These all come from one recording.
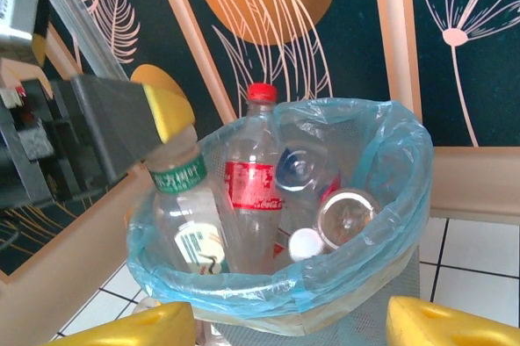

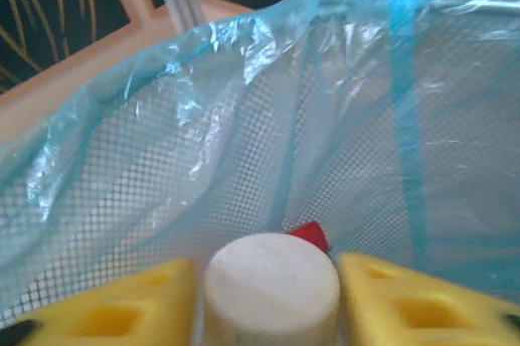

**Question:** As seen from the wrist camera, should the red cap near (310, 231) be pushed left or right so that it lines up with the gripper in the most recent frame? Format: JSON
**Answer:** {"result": "left"}

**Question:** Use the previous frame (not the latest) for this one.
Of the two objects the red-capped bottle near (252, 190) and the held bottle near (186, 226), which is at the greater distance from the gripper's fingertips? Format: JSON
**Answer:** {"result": "red-capped bottle"}

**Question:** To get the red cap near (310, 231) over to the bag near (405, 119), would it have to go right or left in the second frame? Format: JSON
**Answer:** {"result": "right"}

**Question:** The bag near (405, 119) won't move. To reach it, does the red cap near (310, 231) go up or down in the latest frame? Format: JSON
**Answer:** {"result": "up"}

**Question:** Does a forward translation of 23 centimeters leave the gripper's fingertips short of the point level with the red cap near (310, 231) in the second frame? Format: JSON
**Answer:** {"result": false}

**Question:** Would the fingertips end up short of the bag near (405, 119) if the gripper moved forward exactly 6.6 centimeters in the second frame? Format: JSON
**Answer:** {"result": true}

